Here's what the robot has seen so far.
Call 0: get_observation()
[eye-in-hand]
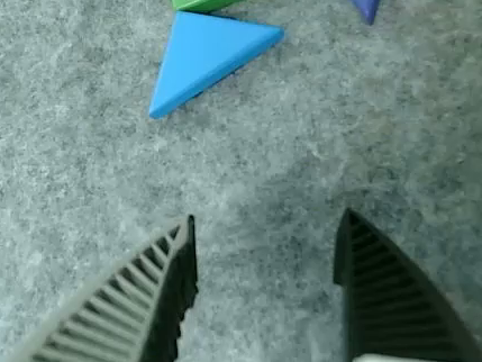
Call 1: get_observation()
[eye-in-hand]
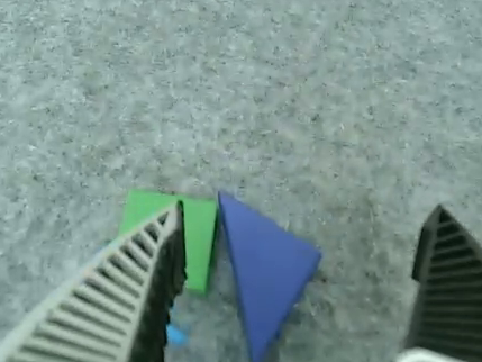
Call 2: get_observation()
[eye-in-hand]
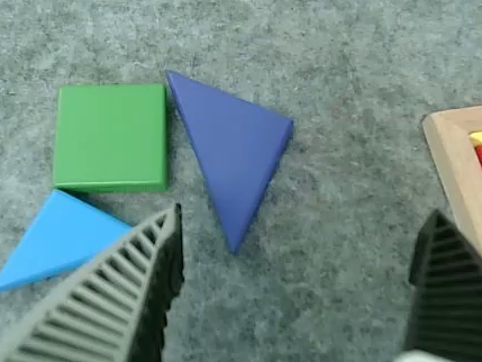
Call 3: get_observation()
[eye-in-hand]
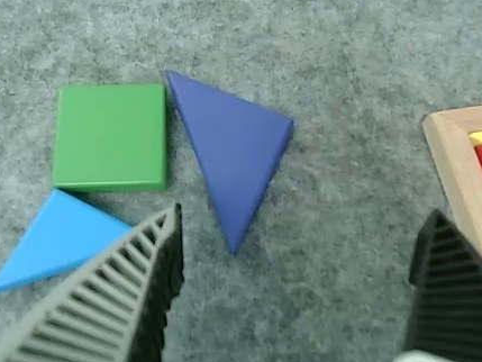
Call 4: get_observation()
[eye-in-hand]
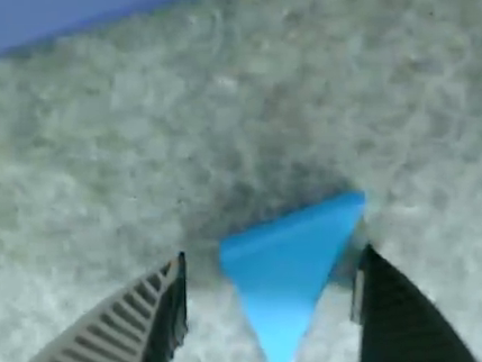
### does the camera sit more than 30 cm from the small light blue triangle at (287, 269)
no

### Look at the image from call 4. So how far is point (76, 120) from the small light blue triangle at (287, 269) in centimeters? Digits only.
5.7

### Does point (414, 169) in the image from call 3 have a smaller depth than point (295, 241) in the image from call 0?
no

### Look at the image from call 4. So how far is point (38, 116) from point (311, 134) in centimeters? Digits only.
5.8

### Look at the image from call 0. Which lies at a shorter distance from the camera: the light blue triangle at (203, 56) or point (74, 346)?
point (74, 346)

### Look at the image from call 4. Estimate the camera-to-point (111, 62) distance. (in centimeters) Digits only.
10.1

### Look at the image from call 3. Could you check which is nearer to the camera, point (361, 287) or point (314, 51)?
point (361, 287)

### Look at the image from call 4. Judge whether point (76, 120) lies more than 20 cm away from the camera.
no

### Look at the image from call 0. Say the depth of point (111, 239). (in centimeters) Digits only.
15.5

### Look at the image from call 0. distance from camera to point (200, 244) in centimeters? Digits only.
14.9

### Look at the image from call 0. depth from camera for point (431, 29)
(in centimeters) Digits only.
14.0

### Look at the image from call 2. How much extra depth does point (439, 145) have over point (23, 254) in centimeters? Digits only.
2.7

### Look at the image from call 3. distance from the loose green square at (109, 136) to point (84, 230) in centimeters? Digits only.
3.1

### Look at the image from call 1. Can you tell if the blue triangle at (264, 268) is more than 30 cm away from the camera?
no

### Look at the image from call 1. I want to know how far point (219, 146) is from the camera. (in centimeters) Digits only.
22.6

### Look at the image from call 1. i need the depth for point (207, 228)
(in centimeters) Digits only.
19.3

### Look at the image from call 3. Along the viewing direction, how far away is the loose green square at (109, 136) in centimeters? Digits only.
16.0

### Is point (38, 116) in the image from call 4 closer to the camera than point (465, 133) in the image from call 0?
yes

